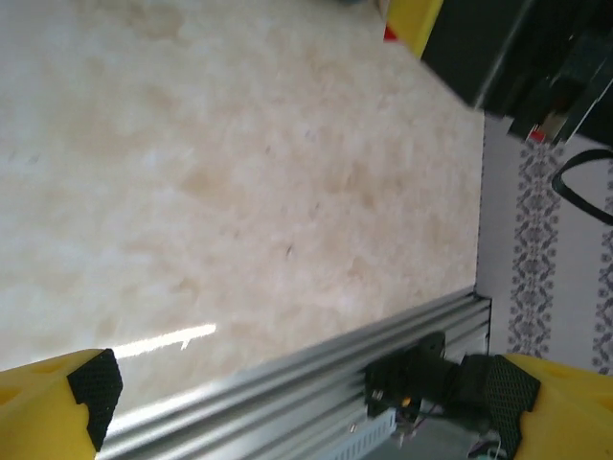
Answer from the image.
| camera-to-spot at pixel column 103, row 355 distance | 9 cm |
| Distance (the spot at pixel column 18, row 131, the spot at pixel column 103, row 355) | 19 cm |
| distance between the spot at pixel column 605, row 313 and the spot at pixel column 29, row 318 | 78 cm |
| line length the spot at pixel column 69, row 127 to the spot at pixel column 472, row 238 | 63 cm |
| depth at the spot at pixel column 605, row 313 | 62 cm |
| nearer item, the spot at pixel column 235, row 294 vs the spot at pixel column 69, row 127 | the spot at pixel column 69, row 127 |
